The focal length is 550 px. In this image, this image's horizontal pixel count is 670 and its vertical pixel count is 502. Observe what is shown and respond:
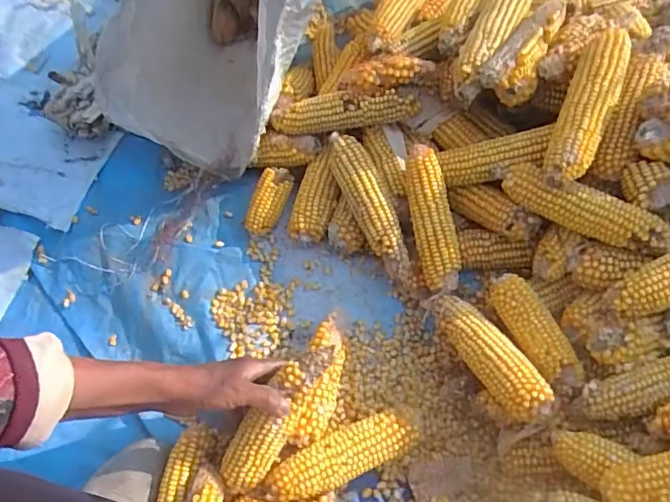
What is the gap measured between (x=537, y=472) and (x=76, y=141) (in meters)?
0.701

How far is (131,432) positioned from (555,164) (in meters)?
0.538

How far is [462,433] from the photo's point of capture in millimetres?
591

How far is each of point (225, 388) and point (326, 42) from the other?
51.9 cm

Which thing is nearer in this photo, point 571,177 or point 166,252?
point 571,177

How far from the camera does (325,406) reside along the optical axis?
22.63 inches

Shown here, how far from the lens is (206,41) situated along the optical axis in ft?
2.689

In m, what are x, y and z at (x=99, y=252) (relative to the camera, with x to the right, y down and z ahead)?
(-0.296, 0.002, 0.692)

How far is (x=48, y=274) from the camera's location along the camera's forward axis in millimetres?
709

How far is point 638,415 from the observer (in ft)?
1.589

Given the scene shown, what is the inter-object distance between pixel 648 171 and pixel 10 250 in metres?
0.751

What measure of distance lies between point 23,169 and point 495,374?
660 millimetres

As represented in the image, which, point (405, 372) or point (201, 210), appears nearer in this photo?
point (405, 372)

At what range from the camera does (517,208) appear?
57.2 cm

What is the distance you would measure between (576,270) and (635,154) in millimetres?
122

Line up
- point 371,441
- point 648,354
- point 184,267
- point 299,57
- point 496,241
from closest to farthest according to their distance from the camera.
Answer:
point 648,354 → point 371,441 → point 496,241 → point 184,267 → point 299,57

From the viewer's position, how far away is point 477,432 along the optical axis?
0.591 metres

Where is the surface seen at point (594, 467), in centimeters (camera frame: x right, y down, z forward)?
(22.8, 19.0, 48.5)

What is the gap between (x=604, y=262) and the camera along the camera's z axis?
0.534 meters

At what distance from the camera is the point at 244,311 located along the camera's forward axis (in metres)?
0.654

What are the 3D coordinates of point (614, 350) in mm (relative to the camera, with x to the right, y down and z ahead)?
(250, 89, 494)

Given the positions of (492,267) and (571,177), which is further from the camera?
(492,267)

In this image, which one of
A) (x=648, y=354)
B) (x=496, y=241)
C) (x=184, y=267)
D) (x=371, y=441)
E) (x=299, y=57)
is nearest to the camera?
(x=648, y=354)
